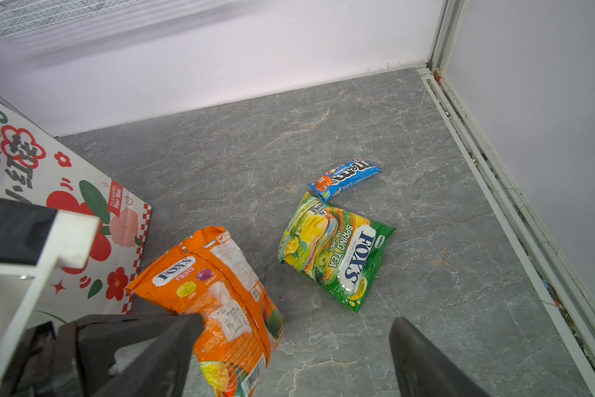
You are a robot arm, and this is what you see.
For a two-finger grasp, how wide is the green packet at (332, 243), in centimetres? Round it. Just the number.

14

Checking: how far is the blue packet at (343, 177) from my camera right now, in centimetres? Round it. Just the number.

39

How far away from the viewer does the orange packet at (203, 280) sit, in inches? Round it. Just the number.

8

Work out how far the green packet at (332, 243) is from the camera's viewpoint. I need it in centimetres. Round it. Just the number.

33

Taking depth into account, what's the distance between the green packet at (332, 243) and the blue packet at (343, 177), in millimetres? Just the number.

114

